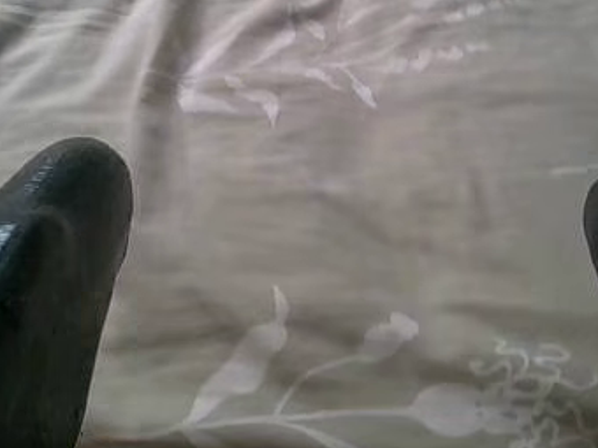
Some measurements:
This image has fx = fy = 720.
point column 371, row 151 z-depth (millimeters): 368
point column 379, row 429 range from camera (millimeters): 288
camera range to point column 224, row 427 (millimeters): 295
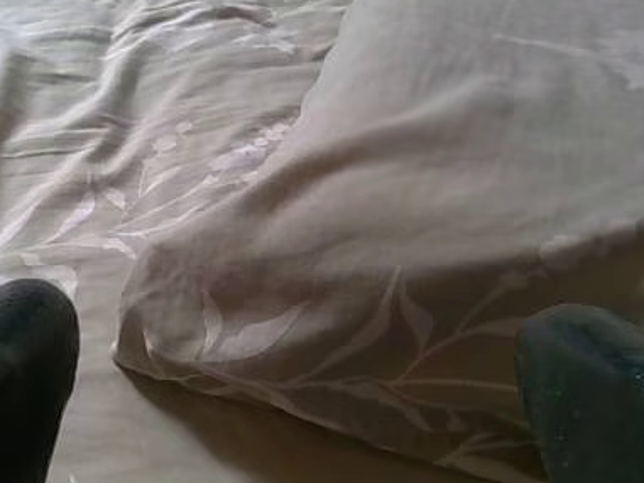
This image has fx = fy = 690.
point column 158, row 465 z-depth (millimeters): 288
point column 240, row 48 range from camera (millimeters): 525
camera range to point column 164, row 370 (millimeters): 307
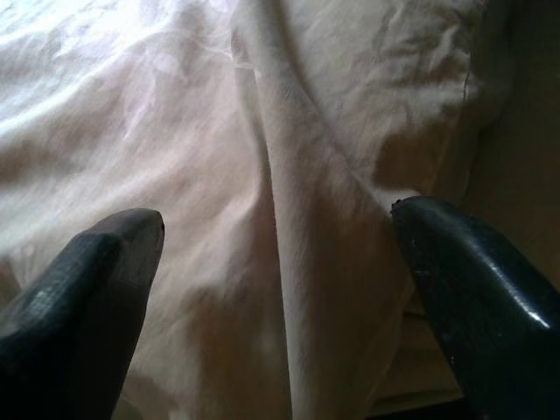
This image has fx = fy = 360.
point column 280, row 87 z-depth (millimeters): 124
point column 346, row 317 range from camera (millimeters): 99
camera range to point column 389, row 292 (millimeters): 104
